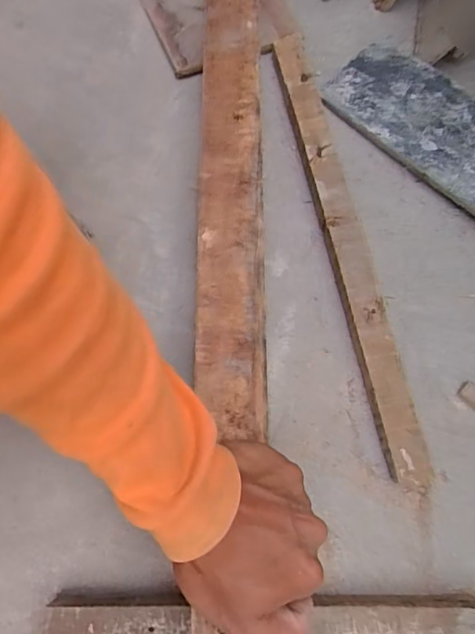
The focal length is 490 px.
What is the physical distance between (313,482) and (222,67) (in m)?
0.375

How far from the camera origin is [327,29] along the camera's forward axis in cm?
54.9

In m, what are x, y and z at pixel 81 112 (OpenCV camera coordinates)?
(-0.159, -0.208, 0.502)

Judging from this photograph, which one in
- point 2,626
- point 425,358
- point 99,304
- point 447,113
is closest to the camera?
point 99,304

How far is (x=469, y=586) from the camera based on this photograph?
0.378 meters

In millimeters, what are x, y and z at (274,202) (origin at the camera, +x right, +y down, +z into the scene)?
(36, -111, 479)

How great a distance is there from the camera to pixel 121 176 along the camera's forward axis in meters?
0.482

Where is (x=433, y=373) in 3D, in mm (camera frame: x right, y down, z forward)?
(170, 49, 427)

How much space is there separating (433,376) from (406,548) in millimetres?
141

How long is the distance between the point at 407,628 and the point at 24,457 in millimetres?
302

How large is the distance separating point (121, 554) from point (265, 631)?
0.141 m

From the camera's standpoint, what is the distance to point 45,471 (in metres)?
0.381

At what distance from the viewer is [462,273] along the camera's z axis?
0.451 m

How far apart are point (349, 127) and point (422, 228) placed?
0.127 metres

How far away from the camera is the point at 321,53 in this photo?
53.7 cm

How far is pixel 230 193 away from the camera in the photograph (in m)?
0.407

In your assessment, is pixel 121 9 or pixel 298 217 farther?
pixel 121 9

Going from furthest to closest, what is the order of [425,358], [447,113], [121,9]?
[121,9], [447,113], [425,358]

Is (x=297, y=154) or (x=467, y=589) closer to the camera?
(x=467, y=589)

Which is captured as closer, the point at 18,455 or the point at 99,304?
the point at 99,304

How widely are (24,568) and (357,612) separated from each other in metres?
0.242

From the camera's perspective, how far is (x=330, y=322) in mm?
440

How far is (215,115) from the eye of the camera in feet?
1.434
